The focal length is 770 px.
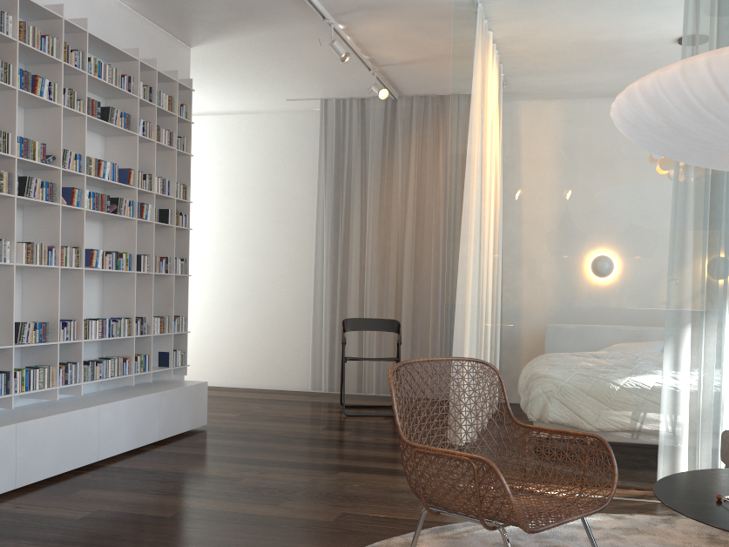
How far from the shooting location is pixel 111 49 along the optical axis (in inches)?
182

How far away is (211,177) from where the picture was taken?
26.0ft

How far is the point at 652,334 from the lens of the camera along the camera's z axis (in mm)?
3666

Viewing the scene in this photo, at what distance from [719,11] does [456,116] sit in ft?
4.32

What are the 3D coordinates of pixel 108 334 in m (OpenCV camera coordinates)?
(-1.50, 0.36, 4.56)

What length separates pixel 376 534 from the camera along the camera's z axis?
10.0 ft

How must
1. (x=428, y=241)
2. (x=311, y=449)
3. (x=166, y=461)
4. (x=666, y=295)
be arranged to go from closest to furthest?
(x=666, y=295) → (x=166, y=461) → (x=311, y=449) → (x=428, y=241)

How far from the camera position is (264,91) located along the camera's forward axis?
23.4ft

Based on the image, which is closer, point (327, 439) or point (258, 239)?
point (327, 439)

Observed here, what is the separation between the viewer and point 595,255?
3.75 m

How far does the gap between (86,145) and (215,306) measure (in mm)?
3362

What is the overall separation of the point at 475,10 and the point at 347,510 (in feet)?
8.30

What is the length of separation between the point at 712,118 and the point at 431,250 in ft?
15.7

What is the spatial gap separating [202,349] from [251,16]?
3762 mm

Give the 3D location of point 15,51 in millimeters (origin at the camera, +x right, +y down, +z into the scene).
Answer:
(-1673, -1059, 3814)

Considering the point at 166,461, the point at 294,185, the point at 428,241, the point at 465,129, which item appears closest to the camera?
the point at 465,129

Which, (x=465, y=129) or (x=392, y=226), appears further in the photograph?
(x=392, y=226)

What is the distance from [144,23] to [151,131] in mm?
827

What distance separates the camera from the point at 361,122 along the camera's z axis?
7203 millimetres

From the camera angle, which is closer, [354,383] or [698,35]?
[698,35]

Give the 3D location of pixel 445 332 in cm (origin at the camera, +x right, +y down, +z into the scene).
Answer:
(42, 30, 393)

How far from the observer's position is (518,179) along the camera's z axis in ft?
12.7

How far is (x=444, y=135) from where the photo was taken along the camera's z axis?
6960 millimetres
